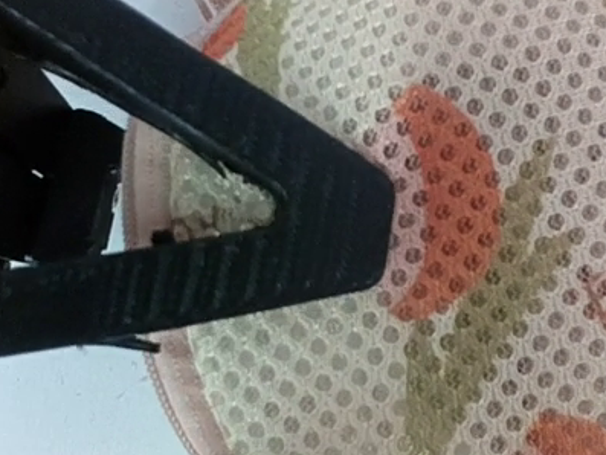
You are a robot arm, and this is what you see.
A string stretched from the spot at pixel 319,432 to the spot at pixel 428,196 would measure 4 centimetres.
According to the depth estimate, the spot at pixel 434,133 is 8 centimetres from the camera.
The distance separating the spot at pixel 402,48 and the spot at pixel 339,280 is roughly 4 centimetres.
